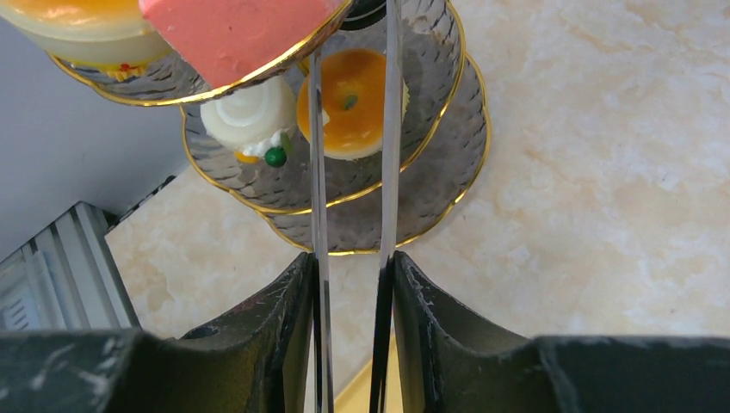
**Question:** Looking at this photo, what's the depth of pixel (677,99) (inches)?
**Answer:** 12.4

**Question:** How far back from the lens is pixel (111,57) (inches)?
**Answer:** 5.2

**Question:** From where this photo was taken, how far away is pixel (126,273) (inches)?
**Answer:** 15.4

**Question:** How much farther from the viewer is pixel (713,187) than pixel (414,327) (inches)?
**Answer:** 7.8

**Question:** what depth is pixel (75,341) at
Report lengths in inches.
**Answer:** 1.3

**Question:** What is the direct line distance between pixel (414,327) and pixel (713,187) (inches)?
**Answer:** 12.9

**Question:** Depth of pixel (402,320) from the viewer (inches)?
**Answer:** 4.3

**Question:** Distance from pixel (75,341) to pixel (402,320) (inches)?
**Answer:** 3.4

